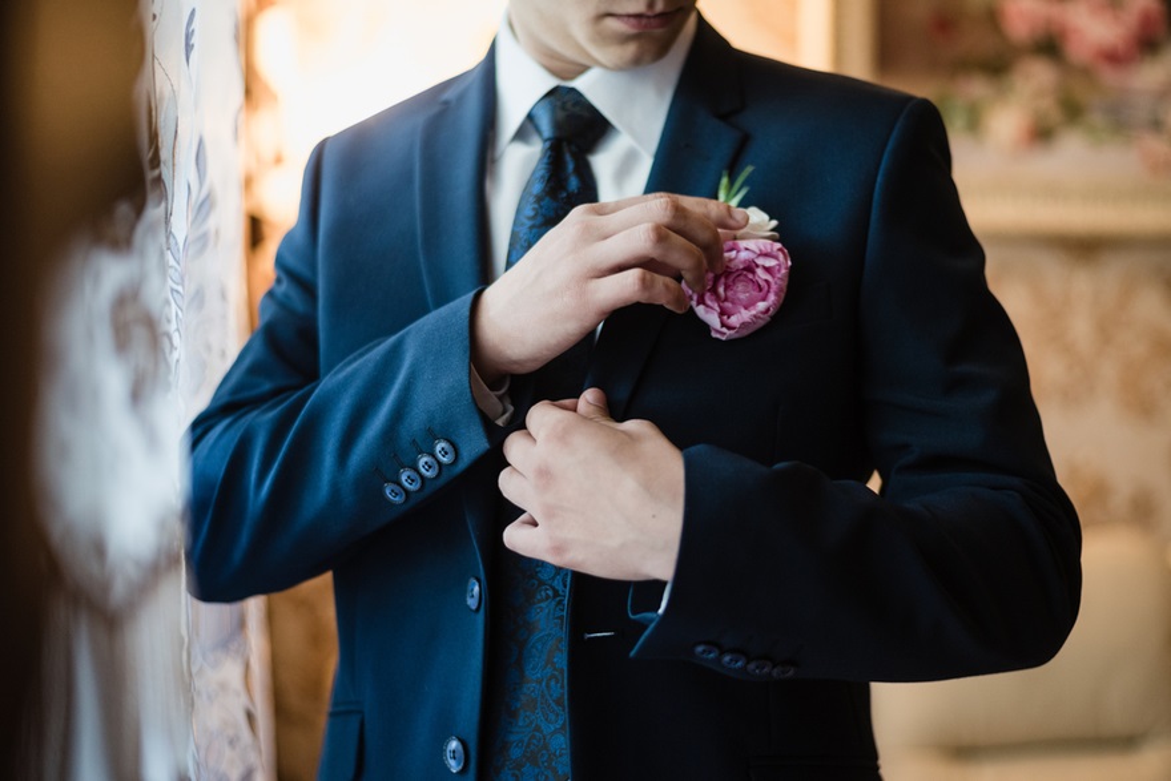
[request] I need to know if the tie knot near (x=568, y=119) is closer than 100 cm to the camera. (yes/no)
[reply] No.
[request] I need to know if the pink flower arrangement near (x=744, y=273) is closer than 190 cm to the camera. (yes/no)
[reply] Yes.
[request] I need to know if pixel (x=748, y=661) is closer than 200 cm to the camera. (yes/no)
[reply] Yes.
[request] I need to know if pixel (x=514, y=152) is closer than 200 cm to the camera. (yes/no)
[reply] Yes.
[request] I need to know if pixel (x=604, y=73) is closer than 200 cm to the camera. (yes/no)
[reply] Yes.
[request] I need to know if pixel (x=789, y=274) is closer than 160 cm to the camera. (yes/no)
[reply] Yes.
